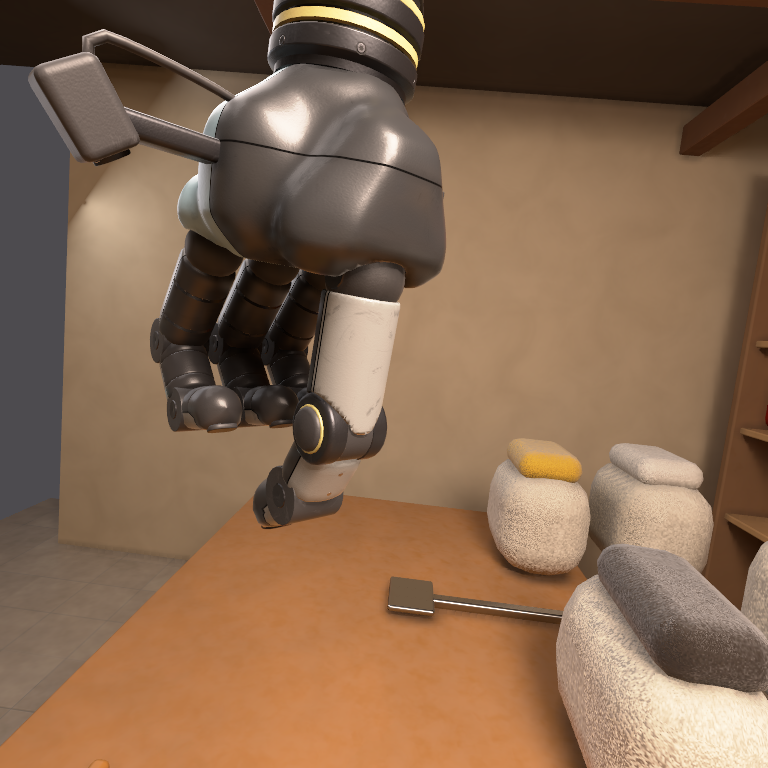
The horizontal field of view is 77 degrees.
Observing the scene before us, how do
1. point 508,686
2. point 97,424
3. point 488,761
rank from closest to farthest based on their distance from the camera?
point 488,761, point 508,686, point 97,424

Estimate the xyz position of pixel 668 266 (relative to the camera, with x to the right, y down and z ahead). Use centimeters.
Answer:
(165.4, -68.3, 282.1)

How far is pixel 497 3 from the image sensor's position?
6.777 ft

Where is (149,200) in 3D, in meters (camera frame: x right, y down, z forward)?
(-1.440, -1.127, 2.980)

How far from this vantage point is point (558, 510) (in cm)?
165.0

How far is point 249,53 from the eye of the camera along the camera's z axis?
2652mm

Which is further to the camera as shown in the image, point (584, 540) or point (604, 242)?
point (604, 242)

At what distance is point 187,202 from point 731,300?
337.9 cm

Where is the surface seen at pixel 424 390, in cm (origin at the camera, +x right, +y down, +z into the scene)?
(24.9, 4.0, 298.6)

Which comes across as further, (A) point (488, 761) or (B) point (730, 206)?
(B) point (730, 206)

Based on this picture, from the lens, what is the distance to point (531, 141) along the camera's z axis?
2802mm

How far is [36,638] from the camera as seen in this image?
2.323 meters

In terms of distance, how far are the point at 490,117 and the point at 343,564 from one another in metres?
2.551

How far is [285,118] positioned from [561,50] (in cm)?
280.3

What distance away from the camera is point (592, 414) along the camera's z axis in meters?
2.934

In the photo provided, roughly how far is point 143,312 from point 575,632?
2.960m

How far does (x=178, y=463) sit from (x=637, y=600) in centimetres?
288.6

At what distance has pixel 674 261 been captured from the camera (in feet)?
9.240

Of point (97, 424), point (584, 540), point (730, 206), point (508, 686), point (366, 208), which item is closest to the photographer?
point (366, 208)

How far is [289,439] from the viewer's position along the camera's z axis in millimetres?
3073

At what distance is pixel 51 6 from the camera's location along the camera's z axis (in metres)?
2.407

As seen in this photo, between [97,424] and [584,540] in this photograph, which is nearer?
[584,540]

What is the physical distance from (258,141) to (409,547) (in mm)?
1871
